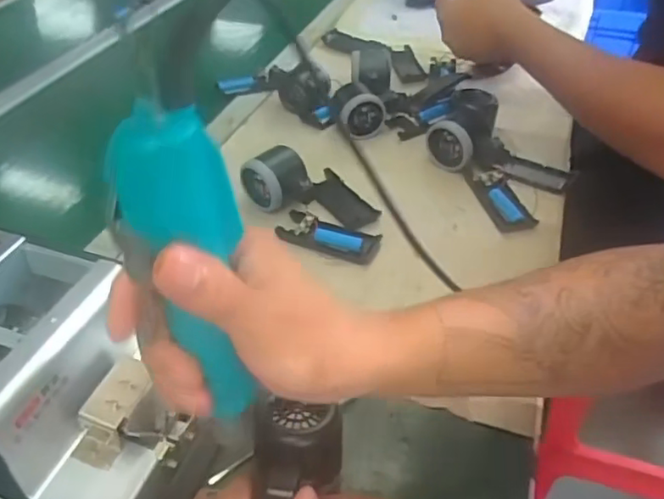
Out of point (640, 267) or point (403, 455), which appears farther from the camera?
point (403, 455)

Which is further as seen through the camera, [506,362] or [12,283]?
[12,283]

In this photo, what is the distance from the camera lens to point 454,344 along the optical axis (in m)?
0.326

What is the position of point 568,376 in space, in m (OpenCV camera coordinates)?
(0.139, 0.074, 0.358)

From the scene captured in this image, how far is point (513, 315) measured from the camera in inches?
13.53

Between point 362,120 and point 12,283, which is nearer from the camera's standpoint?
point 12,283

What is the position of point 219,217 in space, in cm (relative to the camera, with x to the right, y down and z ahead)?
(-4.8, -1.4, 24.8)

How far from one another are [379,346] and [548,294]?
121 mm

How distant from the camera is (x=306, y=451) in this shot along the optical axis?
14.74 inches

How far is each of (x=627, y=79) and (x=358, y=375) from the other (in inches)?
16.98

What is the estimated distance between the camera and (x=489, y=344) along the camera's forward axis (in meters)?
0.333

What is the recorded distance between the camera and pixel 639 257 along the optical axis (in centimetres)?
38.2

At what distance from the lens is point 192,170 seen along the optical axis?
229mm

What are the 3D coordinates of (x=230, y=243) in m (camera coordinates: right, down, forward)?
(-0.044, -0.003, 0.256)

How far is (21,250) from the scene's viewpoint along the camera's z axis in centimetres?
38.6

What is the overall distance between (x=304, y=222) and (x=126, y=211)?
381 mm

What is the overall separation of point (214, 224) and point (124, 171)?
0.046 metres

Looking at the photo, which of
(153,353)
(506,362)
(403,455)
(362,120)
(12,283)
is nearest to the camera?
(153,353)

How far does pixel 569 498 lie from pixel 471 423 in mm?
864

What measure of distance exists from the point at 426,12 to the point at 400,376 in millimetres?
877

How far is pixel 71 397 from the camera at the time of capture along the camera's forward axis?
1.196ft

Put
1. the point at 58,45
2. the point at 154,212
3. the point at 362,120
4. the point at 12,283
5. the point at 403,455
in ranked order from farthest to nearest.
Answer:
the point at 58,45
the point at 362,120
the point at 403,455
the point at 12,283
the point at 154,212

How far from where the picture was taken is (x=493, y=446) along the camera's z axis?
0.438m
